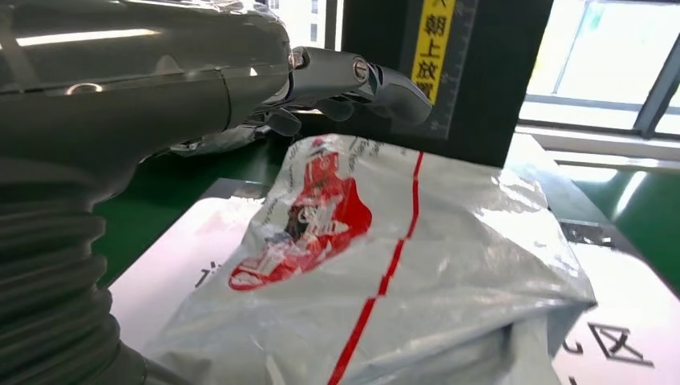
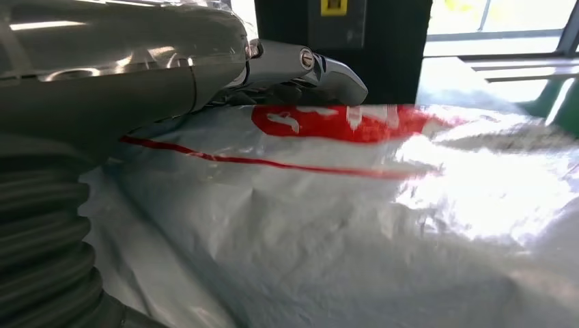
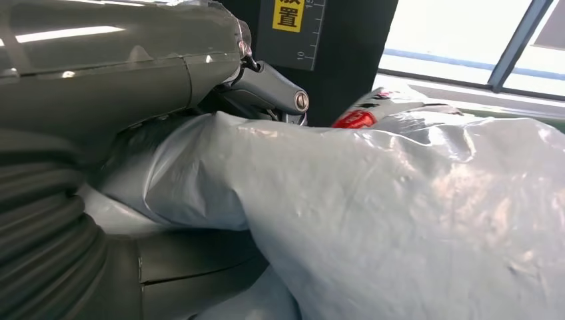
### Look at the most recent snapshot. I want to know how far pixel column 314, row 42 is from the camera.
20.6 cm.

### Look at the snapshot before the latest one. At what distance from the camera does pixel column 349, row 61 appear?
Close to 24.8 cm.

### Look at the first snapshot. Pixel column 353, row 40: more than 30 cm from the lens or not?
No

